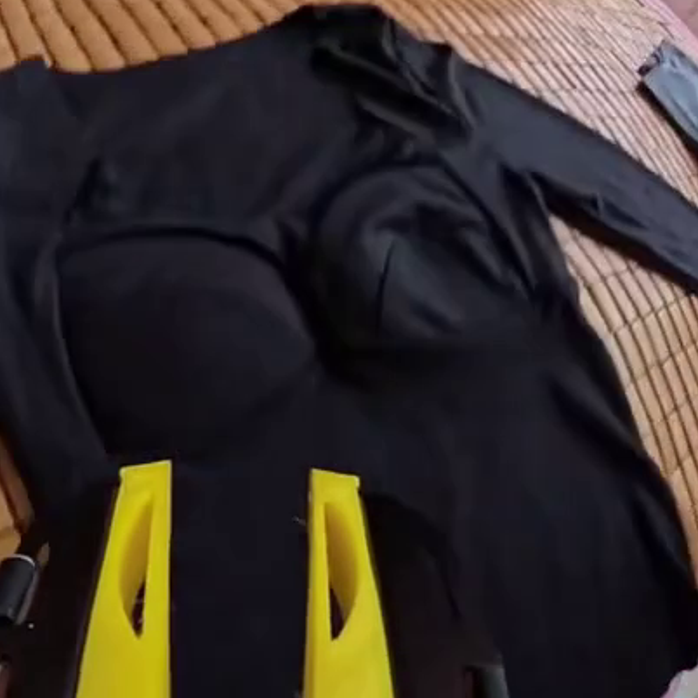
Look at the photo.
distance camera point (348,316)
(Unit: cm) Estimated at 26.9cm.
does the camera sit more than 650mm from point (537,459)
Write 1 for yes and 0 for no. 0
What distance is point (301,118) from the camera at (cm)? It's roughly 33.2cm from the lens.
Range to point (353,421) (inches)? It's 10.3in away.
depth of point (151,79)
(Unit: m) The camera is 0.309m from point (151,79).
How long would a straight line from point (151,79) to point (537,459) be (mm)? I get 360mm.
